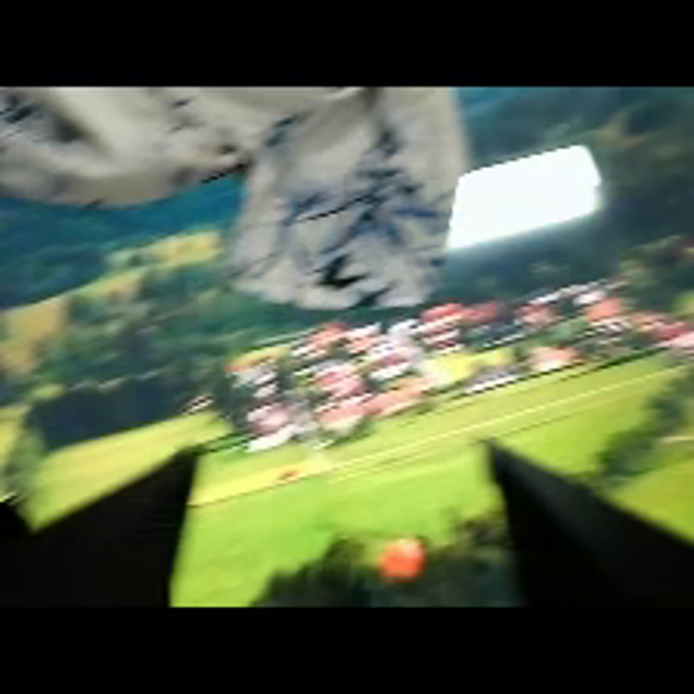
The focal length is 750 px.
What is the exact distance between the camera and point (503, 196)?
0.470 m

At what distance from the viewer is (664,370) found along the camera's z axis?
1.451 ft

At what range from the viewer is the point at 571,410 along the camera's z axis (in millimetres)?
437

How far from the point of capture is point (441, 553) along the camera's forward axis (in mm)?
417

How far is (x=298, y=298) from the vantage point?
0.451 m

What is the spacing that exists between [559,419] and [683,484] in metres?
0.077

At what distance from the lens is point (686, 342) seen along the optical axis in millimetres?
446

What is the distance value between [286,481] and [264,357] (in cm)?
7.4

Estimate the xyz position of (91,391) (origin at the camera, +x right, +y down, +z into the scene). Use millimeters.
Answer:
(-137, 20, 438)

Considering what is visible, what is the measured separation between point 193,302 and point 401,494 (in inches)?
6.61

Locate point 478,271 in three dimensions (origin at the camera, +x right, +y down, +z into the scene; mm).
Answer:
(95, -54, 457)

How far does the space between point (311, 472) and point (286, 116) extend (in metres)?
0.223

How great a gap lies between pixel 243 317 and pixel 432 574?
0.185 meters

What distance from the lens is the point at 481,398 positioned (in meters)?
0.439

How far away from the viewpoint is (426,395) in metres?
0.439

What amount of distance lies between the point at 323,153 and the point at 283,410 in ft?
0.542

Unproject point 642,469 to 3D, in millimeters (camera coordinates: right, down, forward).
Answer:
(184, 64, 428)

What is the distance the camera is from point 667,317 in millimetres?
451
